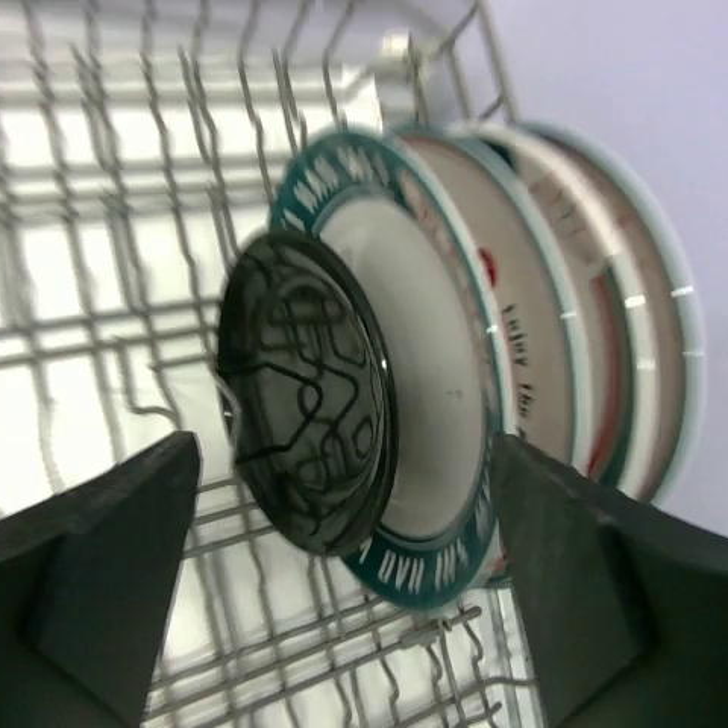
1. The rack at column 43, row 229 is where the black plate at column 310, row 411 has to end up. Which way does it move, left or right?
Left.
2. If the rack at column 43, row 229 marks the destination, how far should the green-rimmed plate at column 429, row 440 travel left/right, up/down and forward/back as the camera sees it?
19.1 cm left, then 10.0 cm up, then 9.0 cm forward.
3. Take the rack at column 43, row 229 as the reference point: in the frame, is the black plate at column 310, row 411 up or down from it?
Down.
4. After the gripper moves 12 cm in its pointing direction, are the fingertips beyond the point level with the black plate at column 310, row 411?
Yes.
